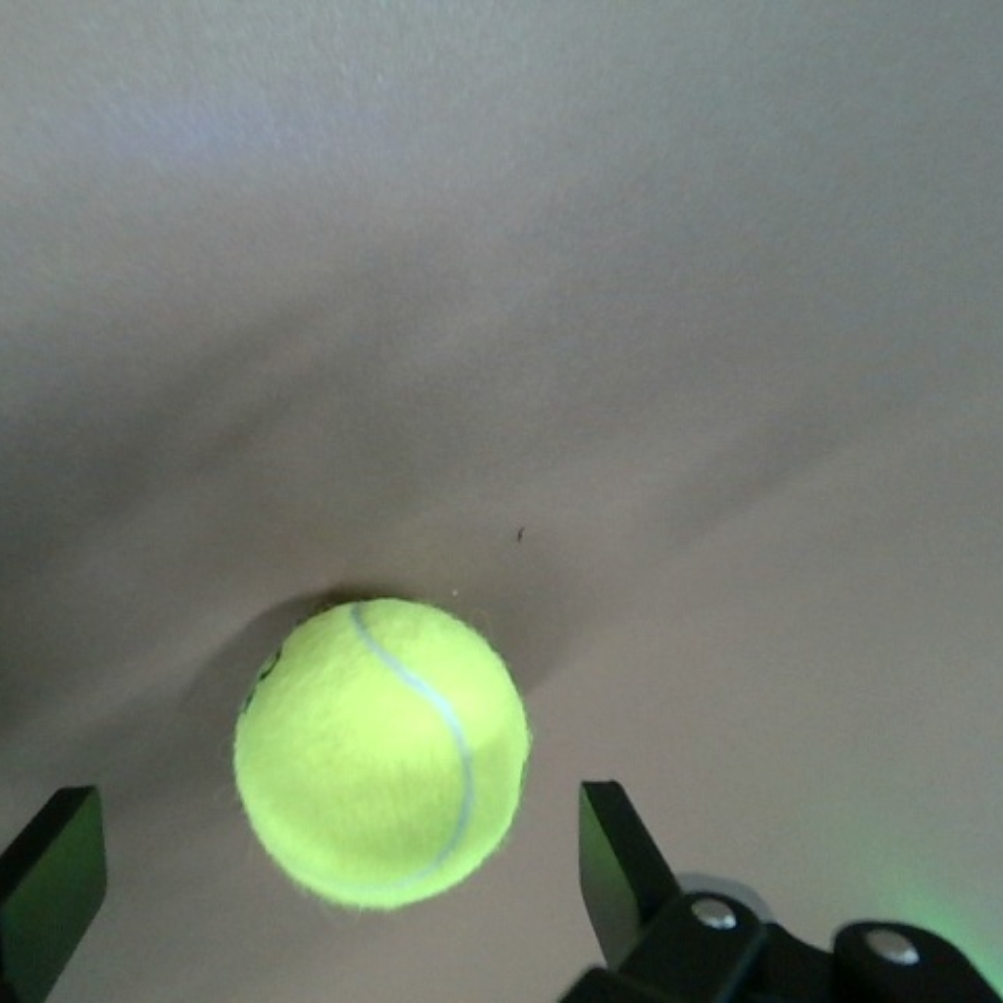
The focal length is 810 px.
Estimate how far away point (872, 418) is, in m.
0.22
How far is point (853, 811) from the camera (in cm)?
29.3
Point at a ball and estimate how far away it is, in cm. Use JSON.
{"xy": [383, 732], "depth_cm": 16.4}
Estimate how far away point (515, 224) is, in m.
0.18
